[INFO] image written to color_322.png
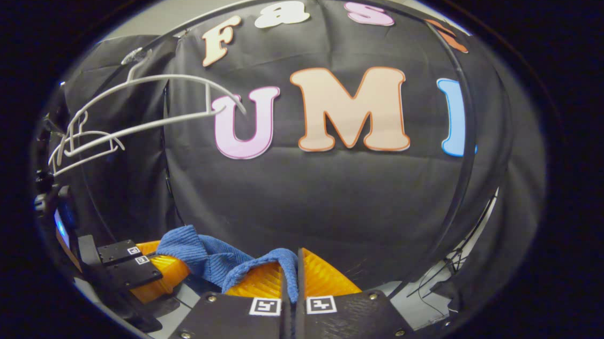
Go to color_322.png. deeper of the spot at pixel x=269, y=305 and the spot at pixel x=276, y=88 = spot at pixel x=276, y=88
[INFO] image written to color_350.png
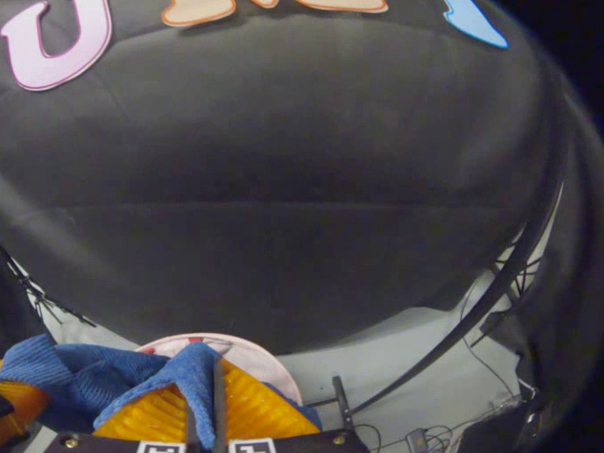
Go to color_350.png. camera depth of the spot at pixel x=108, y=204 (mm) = 428
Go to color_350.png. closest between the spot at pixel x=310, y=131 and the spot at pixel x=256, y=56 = spot at pixel x=256, y=56
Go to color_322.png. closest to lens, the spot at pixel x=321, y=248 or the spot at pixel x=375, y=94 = spot at pixel x=375, y=94
